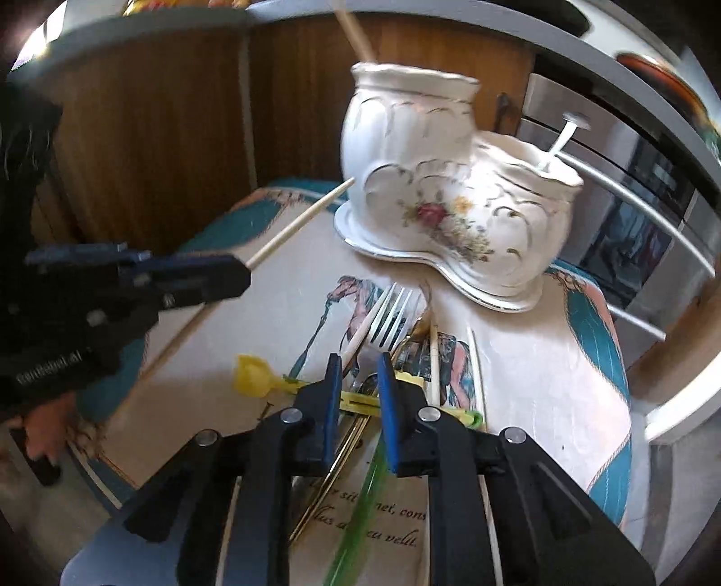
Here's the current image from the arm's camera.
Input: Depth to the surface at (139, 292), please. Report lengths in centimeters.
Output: 7.4
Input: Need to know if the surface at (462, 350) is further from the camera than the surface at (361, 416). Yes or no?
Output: yes
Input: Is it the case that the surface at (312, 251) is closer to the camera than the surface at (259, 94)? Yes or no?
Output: yes
